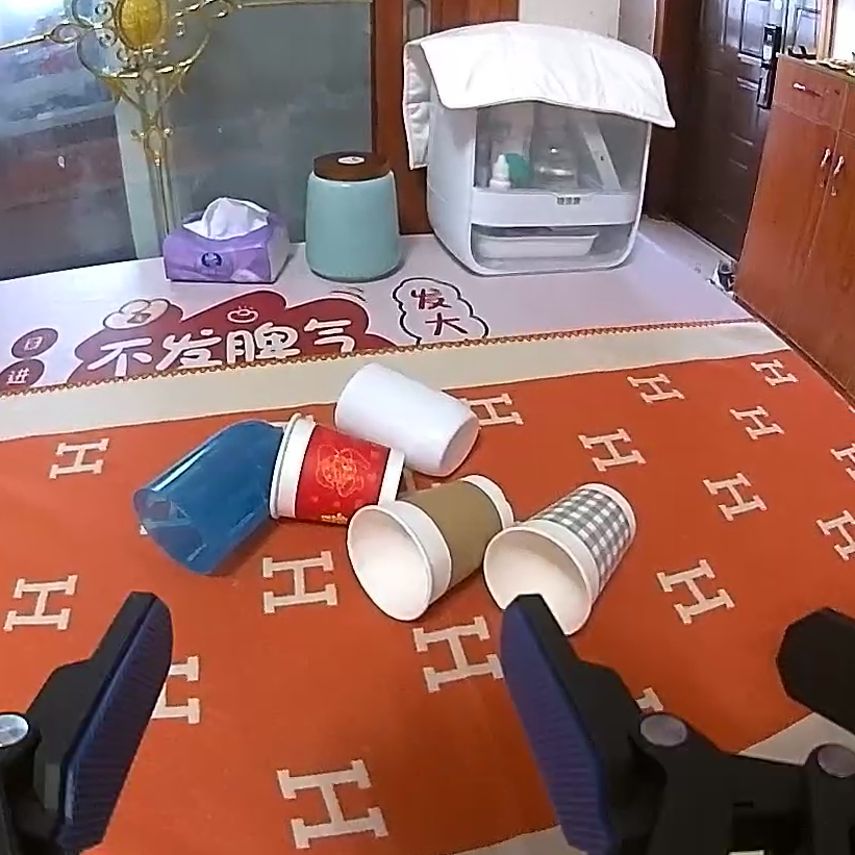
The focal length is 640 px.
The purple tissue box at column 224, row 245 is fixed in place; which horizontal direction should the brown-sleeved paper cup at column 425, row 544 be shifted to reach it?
Left

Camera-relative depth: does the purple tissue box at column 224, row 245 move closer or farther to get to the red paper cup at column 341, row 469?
Closer

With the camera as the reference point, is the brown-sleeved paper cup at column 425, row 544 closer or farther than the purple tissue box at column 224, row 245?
Closer

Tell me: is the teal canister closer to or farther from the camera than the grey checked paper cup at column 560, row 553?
Farther

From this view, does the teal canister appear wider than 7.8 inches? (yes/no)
No

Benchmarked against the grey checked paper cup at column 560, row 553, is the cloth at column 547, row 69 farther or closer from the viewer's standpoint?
Farther

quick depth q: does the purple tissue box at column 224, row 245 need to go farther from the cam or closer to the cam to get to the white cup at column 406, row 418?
Closer

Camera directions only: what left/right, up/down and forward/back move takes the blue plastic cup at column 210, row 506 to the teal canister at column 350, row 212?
Right 3.5 inches; up 11.4 inches; forward 12.0 inches

